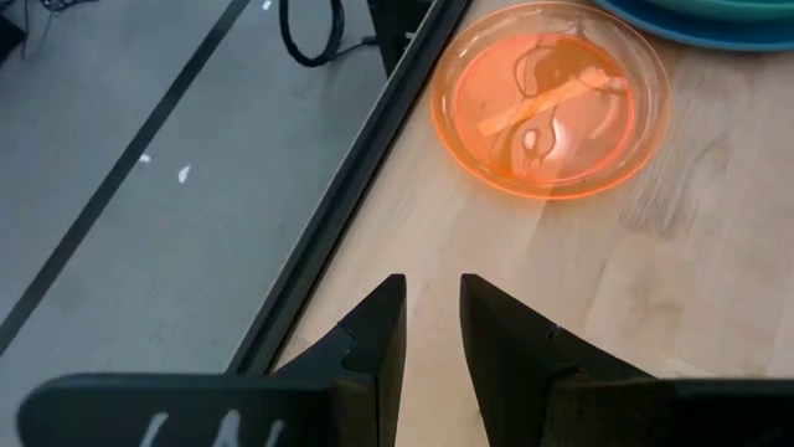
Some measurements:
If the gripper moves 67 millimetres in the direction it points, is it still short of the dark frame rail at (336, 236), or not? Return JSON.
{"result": true}

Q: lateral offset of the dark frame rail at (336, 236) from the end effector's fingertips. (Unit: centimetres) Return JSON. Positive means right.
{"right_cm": -5.3}

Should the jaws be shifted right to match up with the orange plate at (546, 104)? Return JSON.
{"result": true}

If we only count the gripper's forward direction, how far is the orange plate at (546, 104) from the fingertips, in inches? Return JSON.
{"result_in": 7.9}

